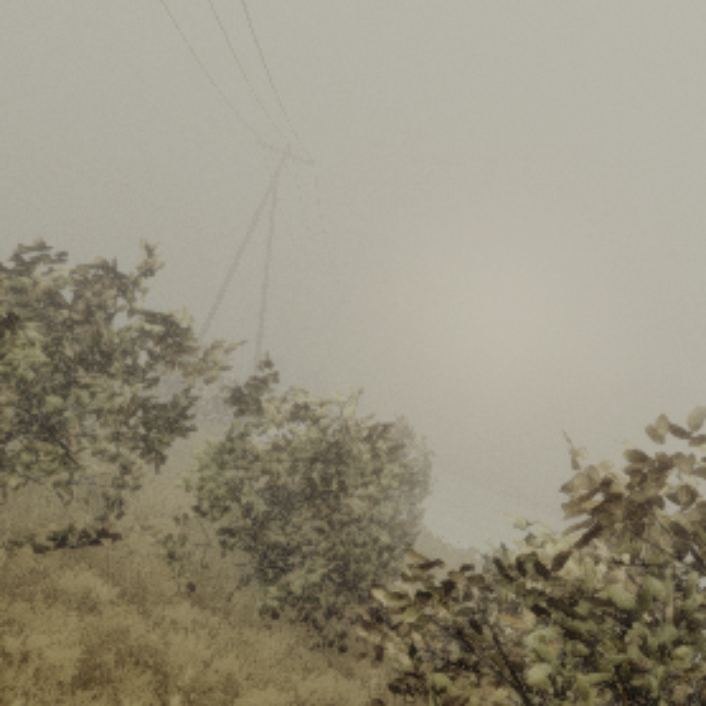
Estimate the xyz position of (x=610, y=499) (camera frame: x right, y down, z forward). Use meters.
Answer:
(1.60, 0.91, 4.96)

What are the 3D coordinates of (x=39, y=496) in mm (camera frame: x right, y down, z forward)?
(-4583, 2135, 12186)

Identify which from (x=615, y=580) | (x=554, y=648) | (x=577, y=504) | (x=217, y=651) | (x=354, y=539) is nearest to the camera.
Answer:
(x=577, y=504)

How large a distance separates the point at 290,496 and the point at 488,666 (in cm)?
458

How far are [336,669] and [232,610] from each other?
1.41 metres

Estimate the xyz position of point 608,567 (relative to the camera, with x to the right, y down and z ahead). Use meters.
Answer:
(2.23, 1.87, 6.97)

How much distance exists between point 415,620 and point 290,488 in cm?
417

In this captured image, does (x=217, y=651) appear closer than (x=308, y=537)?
Yes

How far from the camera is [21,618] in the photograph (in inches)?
277

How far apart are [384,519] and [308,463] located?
2537mm

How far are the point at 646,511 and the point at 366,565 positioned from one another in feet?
16.4

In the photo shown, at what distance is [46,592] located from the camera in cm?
834

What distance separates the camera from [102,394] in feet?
29.9

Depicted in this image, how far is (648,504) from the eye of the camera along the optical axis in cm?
543

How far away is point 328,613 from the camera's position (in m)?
9.73

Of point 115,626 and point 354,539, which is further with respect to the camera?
point 354,539

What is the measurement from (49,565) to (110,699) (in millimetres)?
2401

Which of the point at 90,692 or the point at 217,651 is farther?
the point at 217,651

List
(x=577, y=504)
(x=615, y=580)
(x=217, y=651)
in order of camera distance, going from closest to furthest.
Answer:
(x=577, y=504) < (x=615, y=580) < (x=217, y=651)

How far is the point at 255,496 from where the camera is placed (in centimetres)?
960

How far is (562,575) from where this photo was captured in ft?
18.6
